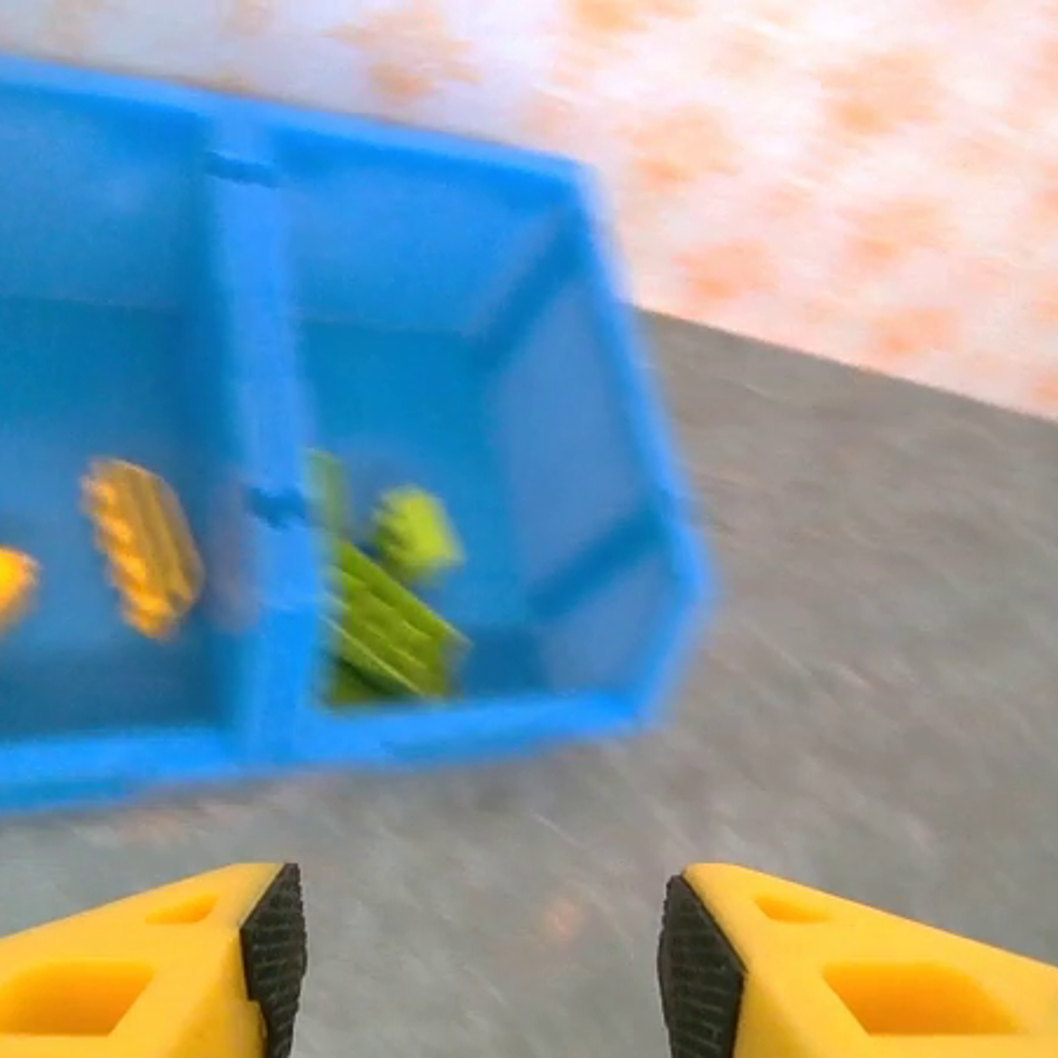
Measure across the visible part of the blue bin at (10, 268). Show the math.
True size ≈ 24.5 cm
Edge pixels: (218, 97), (218, 780)
Apparent size = 780 - 97 = 683 px
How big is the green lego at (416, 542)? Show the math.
True size ≈ 4.1 cm
Edge pixels: (394, 488), (431, 577)
Apparent size = sqrt((431 - 394)^2 + (577 - 488)^2) = 96 px
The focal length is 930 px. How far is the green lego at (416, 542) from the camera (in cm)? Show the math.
Distance = focal length * true size / apparent size = 930 * 4.1 / 96 = 39.7 cm
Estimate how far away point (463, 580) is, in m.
0.42
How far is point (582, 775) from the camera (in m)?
0.41
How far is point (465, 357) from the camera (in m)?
0.48
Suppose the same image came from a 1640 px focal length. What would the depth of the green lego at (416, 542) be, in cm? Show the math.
Distance = focal length * true size / apparent size = 1640 * 4.1 / 96 = 70.0 cm
